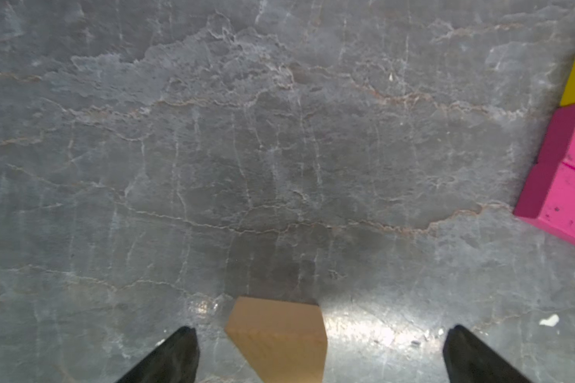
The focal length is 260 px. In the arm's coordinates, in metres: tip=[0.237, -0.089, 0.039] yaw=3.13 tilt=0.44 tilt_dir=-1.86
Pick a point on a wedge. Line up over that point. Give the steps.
Wedge: pixel (282, 352)
Where the gripper would land: (312, 302)
Error right in the picture ≈ -0.014 m
Error up in the picture ≈ -0.008 m
Picture right, in the arm's axes = (cos(yaw), sin(yaw)) = (cos(3.13), sin(3.13)) = (-1.000, 0.012)
Picture up, in the arm's axes = (-sin(yaw), cos(yaw)) = (-0.012, -1.000)
Move = error right × picture right + error up × picture up = -0.014 × (-1.000, 0.012) + (-0.008) × (-0.012, -1.000) = (0.014, 0.008) m
New position = tip + move = (0.237, -0.089) + (0.014, 0.008) = (0.251, -0.081) m
Distance to move = √(0.014² + 0.008²) = 0.016 m
Lined up already (within 0.02 m)? 0.016 < 0.02, so yes
